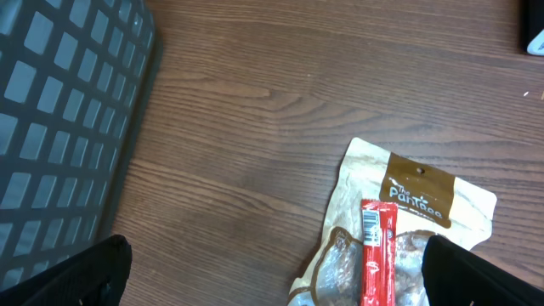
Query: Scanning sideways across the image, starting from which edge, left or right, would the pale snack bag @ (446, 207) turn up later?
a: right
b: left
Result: b: left
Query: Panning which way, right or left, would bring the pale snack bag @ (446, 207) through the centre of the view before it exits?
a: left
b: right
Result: b: right
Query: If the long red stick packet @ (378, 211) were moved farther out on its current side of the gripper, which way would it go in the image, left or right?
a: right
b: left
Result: a: right
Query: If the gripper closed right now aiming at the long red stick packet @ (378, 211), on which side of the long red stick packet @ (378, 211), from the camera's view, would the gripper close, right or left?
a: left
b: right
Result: a: left
